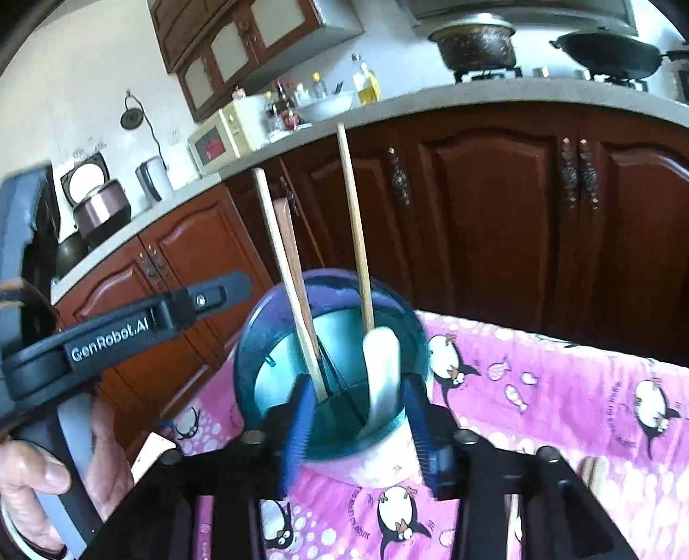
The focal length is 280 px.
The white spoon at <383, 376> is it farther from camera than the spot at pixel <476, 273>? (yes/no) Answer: no
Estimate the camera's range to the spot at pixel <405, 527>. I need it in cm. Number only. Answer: 14.1
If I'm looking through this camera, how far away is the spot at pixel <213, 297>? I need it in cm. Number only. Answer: 13.3
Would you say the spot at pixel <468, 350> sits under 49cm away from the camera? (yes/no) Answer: yes
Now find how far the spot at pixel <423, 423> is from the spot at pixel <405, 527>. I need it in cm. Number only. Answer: 13.9
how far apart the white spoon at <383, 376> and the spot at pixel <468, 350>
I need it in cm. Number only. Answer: 11.8
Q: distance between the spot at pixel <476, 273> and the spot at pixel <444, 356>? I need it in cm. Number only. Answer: 51.8
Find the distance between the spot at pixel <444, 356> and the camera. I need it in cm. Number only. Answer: 22.4
